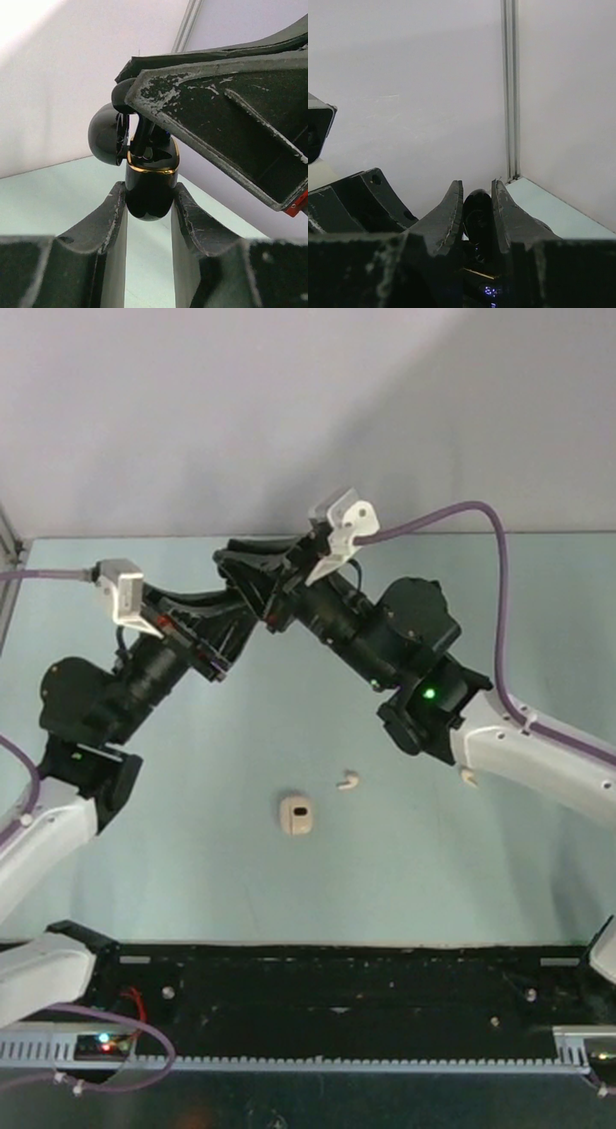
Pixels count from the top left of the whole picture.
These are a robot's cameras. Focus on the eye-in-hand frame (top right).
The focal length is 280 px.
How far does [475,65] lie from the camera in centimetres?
69.2

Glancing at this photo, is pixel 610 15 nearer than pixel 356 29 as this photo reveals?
Yes

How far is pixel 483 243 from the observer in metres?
0.131

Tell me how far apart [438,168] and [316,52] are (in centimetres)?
38.3

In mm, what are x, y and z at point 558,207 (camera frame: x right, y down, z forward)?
(256, 143, 718)

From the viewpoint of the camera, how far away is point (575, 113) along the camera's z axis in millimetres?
621

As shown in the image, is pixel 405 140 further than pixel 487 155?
No

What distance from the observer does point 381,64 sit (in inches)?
22.74

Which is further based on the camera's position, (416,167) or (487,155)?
(487,155)

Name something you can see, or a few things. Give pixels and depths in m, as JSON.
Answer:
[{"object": "black earbud", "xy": [477, 215], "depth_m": 0.135}]

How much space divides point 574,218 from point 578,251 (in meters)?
0.714

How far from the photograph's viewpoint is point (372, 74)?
1.885 ft

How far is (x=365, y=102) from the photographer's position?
1.934 feet

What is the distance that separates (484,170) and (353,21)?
516mm

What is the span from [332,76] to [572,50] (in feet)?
1.603

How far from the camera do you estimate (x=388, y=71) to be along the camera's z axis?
58.8cm

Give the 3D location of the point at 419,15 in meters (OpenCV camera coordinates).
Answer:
(-0.087, -0.287, 0.579)

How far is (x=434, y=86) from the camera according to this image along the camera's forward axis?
65.6 cm
